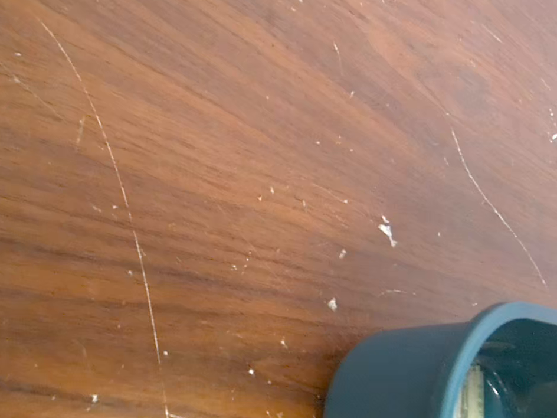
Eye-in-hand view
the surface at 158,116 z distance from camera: 15.9 centimeters
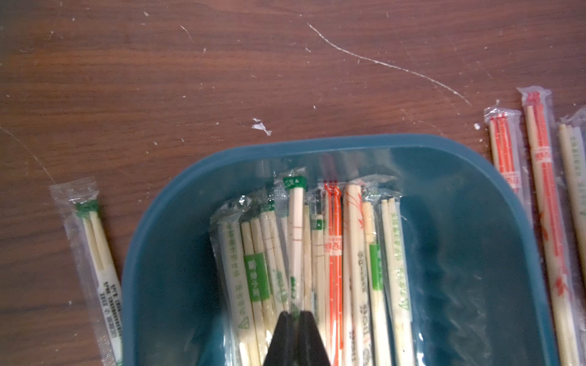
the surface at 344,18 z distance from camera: 16.0 centimeters
